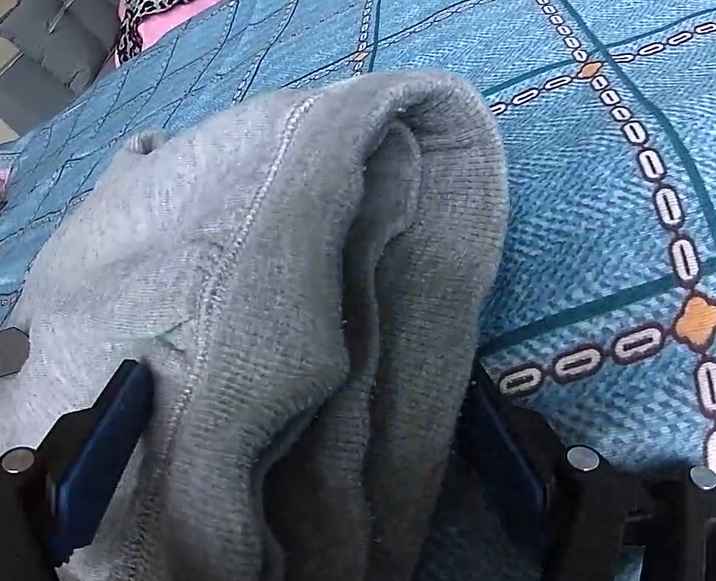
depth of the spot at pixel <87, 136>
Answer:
64.5 cm
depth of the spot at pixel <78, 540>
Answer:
6.3 cm
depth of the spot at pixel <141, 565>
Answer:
7.5 cm
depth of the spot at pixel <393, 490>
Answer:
9.9 cm
